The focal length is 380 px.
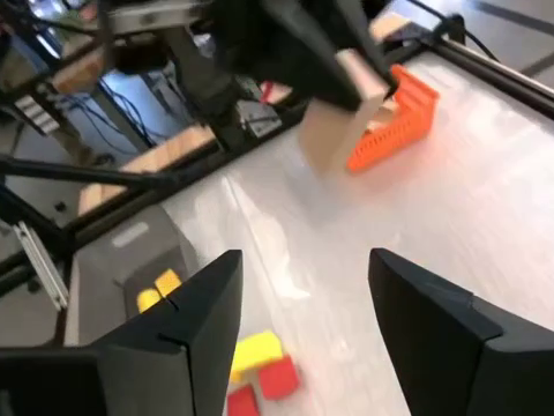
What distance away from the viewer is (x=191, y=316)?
0.067 meters

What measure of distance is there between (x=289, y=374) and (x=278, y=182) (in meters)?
0.306

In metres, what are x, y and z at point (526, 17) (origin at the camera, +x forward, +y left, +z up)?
(1.910, -1.310, 0.994)

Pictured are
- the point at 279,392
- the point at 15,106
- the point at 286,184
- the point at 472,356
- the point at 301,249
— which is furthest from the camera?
the point at 15,106

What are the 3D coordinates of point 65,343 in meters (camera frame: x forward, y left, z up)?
(0.560, 0.318, -0.203)

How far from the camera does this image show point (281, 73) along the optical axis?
17.3 centimetres

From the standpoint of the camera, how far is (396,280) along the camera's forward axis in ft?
0.285

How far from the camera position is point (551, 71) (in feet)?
5.324

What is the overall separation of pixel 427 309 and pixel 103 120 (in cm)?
204.4

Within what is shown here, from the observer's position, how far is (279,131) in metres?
0.671

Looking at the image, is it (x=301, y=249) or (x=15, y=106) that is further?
(x=15, y=106)

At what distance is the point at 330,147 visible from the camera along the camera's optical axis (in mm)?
181

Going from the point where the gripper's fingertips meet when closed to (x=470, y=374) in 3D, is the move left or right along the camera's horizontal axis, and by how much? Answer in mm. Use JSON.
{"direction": "right", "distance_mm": 21}

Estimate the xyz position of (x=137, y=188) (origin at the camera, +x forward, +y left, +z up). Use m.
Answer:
(0.651, 0.242, 0.034)

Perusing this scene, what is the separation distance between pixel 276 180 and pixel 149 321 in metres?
0.545

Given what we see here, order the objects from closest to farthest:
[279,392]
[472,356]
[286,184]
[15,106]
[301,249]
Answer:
1. [472,356]
2. [279,392]
3. [301,249]
4. [286,184]
5. [15,106]

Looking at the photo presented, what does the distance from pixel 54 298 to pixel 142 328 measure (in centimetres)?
64.7

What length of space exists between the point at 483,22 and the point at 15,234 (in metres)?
2.376

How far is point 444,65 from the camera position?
0.608m

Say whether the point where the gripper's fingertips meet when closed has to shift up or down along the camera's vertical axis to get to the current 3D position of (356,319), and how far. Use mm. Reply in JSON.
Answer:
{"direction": "down", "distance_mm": 105}

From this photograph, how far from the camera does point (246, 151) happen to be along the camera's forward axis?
675 mm

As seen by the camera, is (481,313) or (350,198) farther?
(350,198)

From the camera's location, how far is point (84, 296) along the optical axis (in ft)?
1.636

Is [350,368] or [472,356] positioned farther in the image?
[350,368]

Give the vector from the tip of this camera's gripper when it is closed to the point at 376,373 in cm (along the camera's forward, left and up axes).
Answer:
(25.8, -8.7, -14.6)

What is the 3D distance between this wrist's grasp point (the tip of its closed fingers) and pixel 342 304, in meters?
0.337

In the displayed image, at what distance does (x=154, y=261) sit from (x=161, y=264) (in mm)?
16
